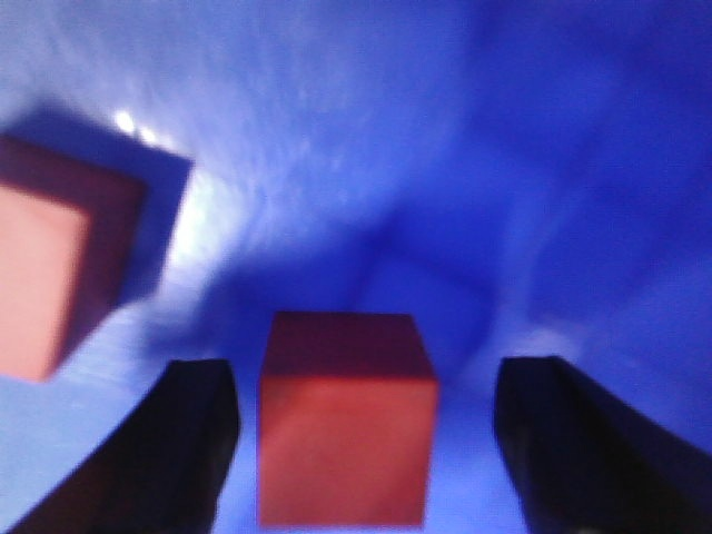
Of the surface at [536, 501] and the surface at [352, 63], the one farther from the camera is the surface at [352, 63].
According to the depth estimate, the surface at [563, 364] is 10.8 cm from the camera.
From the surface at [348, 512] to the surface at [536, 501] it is 3.7 cm.
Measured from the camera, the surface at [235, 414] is 11.6 cm away.
